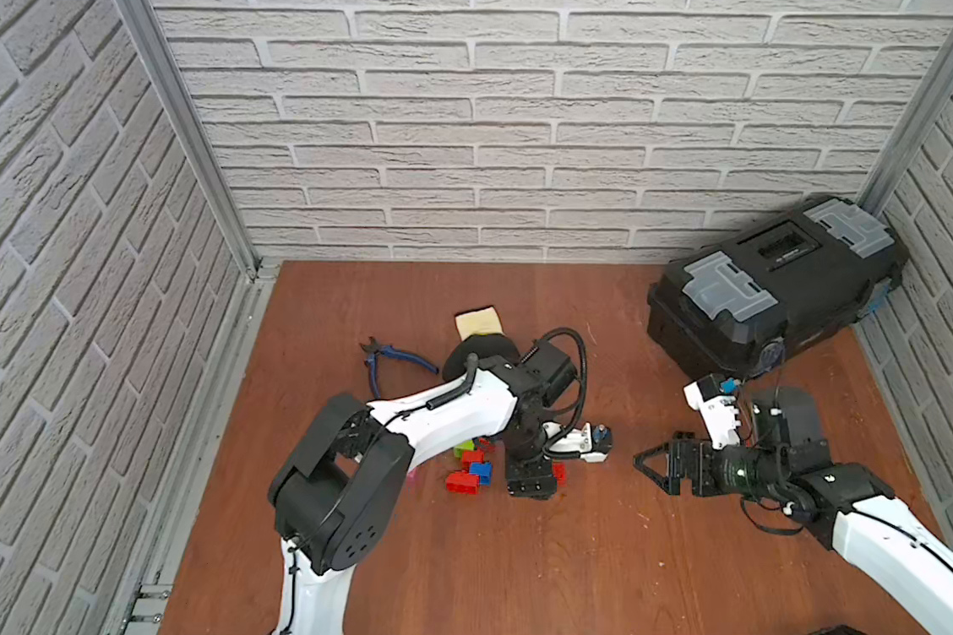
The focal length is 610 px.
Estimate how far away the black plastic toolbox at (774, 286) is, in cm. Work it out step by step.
Real size ≈ 21.2 cm
Edges: (746, 229), (803, 342)
Size in pixels = √((803 − 746)² + (342 − 229)²) = 127 px
Depth = focal length × real size / size in pixels = 610 × 21.2 / 127 = 101.8 cm
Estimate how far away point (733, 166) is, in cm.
110.7
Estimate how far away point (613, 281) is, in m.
1.21
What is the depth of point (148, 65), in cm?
91.3
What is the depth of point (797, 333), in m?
0.95
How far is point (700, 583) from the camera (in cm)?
85.1
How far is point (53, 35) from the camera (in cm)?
72.7
